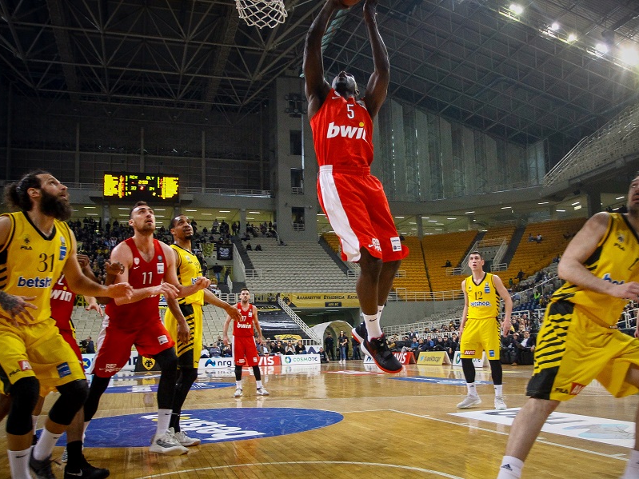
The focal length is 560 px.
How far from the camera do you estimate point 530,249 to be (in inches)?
1234

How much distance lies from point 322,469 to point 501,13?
25.5m

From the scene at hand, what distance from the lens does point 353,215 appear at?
4097 millimetres

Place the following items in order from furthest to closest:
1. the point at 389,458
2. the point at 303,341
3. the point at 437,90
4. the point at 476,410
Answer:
the point at 437,90 → the point at 303,341 → the point at 476,410 → the point at 389,458

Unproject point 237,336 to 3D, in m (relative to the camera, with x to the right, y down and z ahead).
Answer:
(-1.59, 1.87, 10.76)

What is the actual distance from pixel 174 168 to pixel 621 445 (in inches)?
1355

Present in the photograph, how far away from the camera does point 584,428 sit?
5.81m

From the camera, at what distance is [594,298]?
11.0 feet

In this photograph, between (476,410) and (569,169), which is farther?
(569,169)

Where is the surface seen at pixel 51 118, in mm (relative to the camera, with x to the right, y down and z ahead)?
(-16840, -7587, 34826)

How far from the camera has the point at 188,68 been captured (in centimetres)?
2957

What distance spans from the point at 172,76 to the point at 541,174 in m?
23.3

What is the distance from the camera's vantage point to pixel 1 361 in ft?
11.4

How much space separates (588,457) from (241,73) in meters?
28.8

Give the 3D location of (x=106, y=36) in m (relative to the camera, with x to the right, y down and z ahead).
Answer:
(-10.70, -10.21, 27.90)

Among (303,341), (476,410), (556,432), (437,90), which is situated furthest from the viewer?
(437,90)

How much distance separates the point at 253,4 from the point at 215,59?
64.7 ft

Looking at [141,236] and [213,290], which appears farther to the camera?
[213,290]

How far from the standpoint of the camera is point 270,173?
35.4 m

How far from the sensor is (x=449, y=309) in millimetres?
28991

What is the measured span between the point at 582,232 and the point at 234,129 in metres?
35.8

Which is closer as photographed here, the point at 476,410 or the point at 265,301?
the point at 476,410

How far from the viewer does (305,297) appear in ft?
90.7
